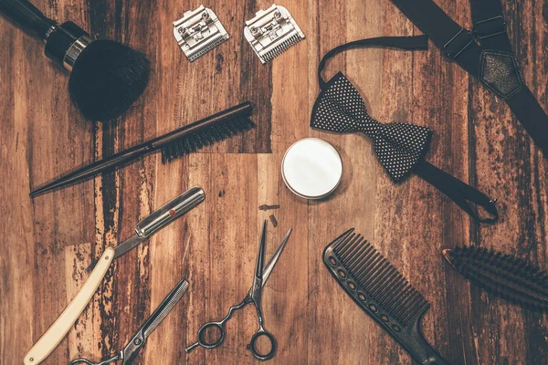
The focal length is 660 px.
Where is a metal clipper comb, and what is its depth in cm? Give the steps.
Position in the image: (272, 32)
Endpoints: (251, 46), (293, 19)
Span in the image = √((293 − 251)² + (46 − 19)²) = 50 px
Real span ≈ 5.0 cm
Depth = focal length × real span / span in the image = 660 × 5.0 / 50 = 66.0 cm
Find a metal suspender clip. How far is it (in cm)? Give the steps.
Position in the image: (490, 27)
Endpoints: (474, 33), (505, 22)
Span in the image = √((505 − 474)² + (33 − 22)²) = 33 px
Real span ≈ 3.3 cm
Depth = focal length × real span / span in the image = 660 × 3.3 / 33 = 66.0 cm
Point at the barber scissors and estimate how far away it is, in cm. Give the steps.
Position in the image: (247, 299)
Endpoints: (216, 347), (289, 228)
Span in the image = √((289 − 216)² + (347 − 228)²) = 140 px
Real span ≈ 14.0 cm
Depth = focal length × real span / span in the image = 660 × 14.0 / 140 = 66.0 cm
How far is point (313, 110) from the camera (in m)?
0.666
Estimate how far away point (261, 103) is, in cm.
67.3
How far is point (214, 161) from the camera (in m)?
0.674
